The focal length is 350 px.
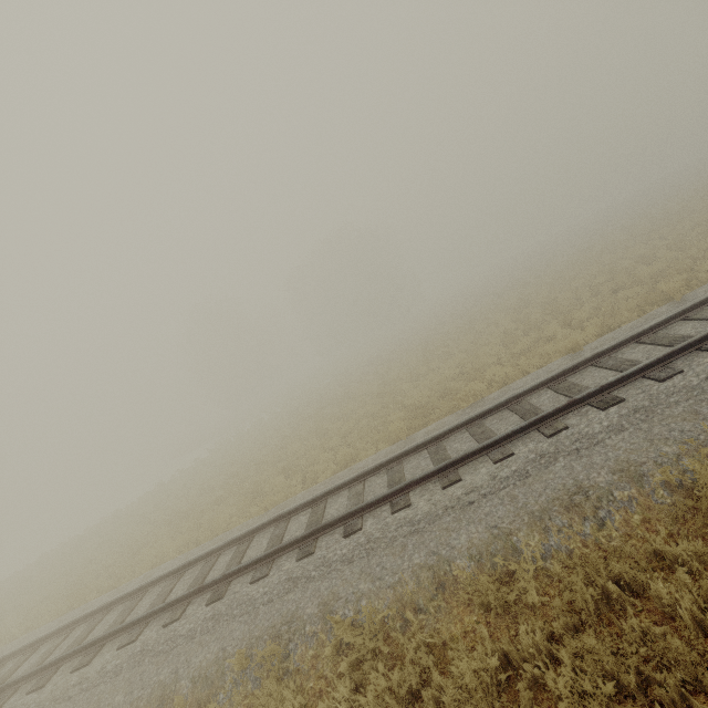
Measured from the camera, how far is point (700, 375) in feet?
19.5

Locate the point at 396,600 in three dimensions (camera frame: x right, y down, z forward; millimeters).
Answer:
(632, 3653, 5254)

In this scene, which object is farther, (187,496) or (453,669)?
(187,496)

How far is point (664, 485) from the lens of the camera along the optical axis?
4762mm

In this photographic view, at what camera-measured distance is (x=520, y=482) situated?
6.00 metres

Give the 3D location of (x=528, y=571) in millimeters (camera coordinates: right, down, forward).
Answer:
(2374, 2962, 4824)

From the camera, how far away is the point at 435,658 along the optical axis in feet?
14.9

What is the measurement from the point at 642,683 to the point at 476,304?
28.8 metres

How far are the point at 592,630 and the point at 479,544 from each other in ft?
5.63

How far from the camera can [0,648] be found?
39.4 feet

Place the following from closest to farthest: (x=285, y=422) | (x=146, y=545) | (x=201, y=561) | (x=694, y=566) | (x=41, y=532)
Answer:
(x=694, y=566)
(x=201, y=561)
(x=146, y=545)
(x=285, y=422)
(x=41, y=532)

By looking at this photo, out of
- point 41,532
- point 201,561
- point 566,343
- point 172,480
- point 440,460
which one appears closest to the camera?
point 440,460

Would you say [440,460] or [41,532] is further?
[41,532]

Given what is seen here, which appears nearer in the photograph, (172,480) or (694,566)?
(694,566)

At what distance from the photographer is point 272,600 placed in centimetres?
655

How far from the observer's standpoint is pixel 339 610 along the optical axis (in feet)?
18.1

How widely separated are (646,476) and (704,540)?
0.89 m

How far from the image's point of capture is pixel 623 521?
4719 millimetres

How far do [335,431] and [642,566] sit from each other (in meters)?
12.3

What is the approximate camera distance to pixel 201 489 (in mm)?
18297
